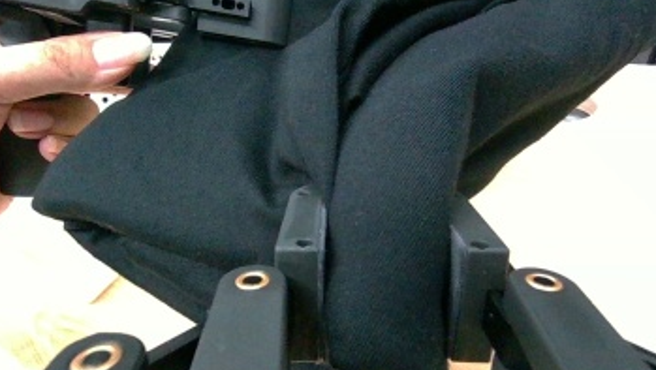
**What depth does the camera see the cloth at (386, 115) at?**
approx. 8.4 cm

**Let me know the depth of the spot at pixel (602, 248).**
approx. 25.4 cm

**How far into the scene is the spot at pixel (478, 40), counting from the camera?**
approx. 9.0 cm

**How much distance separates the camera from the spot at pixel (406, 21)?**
approx. 10.0 cm

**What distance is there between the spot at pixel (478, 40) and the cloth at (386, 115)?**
approx. 2.8 cm

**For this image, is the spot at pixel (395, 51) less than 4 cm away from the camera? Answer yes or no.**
no

